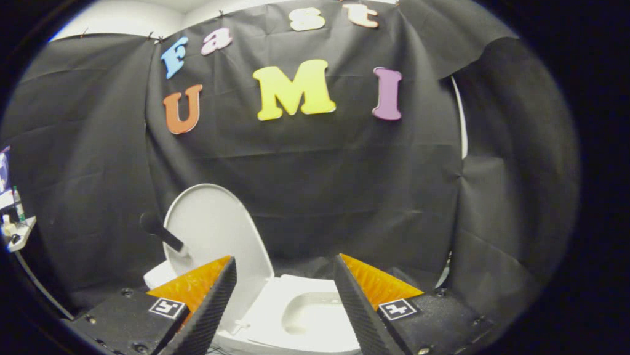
Q1. Of the point at column 356, row 127 and the black handle at column 161, row 232, which is a longer way from the camera? Use a full sentence.
A1. Between the point at column 356, row 127 and the black handle at column 161, row 232, the greater distance from the camera belongs to the point at column 356, row 127.

Q2. Of the point at column 315, row 66 and the point at column 264, row 232, which is a longer way from the camera? Use a full sentence.
A2. Between the point at column 315, row 66 and the point at column 264, row 232, the greater distance from the camera belongs to the point at column 264, row 232.

Q3. Of the point at column 218, row 120 and the point at column 332, row 325, which is a longer way from the camera? Use a full sentence.
A3. Between the point at column 218, row 120 and the point at column 332, row 325, the greater distance from the camera belongs to the point at column 218, row 120.

Q4. In this picture, how far from the camera is the point at column 386, row 195? Use a full sentence.
A4. From the viewpoint of this photo, the point at column 386, row 195 is 39.8 in away.

